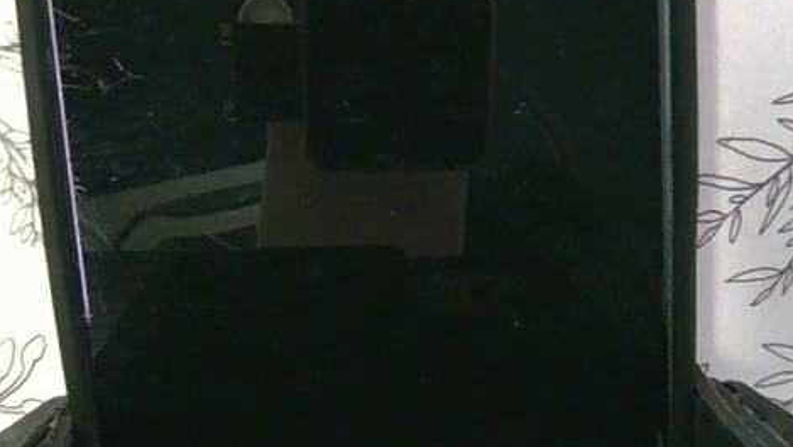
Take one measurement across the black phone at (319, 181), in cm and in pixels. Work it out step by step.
Actual size ~ 8.3 cm
Edges: (39, 189), (694, 172)
Size in the image = sqrt((694 - 39)**2 + (189 - 172)**2) = 655 px
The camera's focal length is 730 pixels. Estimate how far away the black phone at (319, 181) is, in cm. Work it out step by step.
Distance = focal length * actual size / size in the image = 730 * 8.3 / 655 = 9.3 cm
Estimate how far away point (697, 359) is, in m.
0.097
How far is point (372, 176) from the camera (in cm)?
9.0
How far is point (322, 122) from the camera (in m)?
0.089
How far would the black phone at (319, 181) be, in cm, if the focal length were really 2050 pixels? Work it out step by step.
Distance = focal length * actual size / size in the image = 2050 * 8.3 / 655 = 26.0 cm
